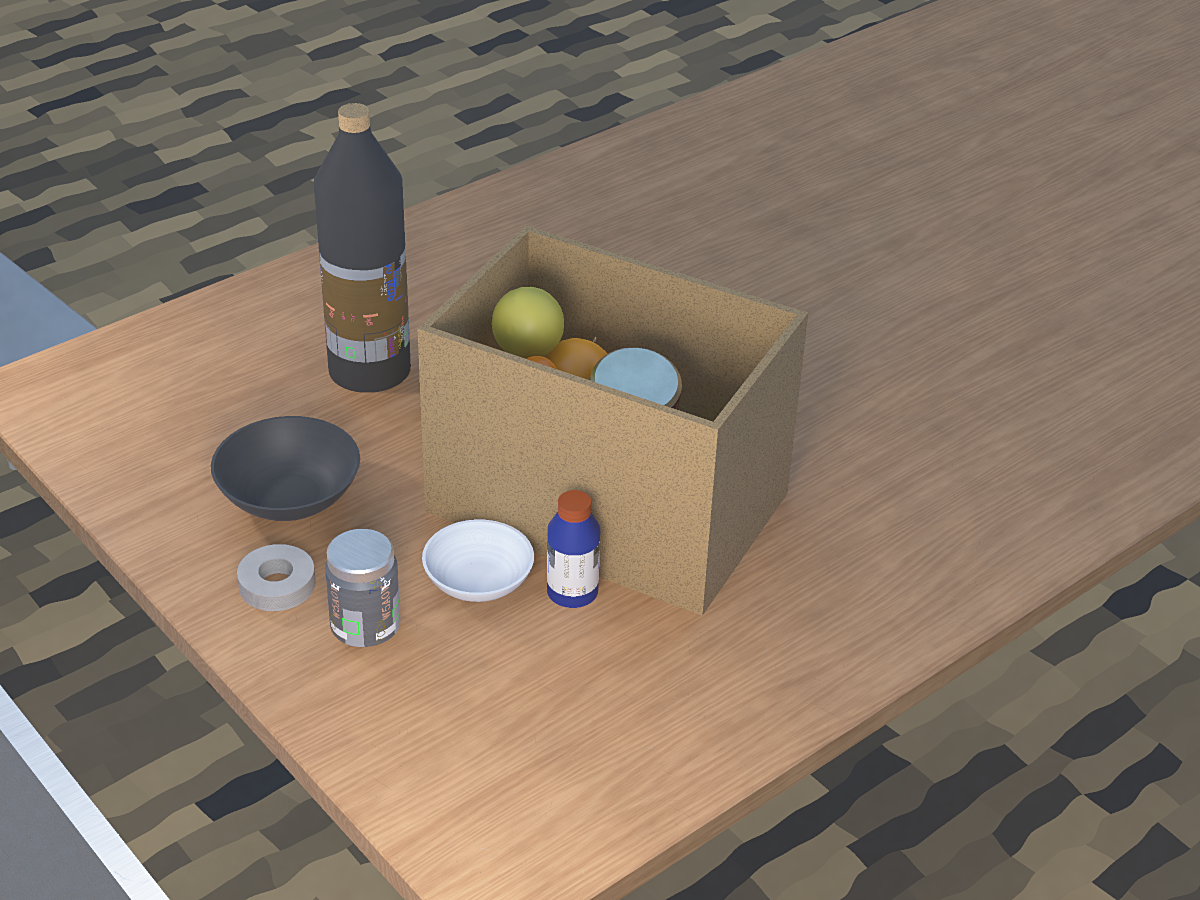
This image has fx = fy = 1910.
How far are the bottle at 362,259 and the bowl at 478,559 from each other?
1.1 ft.

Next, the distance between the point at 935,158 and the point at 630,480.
3.0 ft.

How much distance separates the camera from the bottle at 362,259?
6.3 ft.

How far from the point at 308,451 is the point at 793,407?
1.6 ft.

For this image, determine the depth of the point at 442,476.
6.0 ft.

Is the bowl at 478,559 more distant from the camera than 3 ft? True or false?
True.

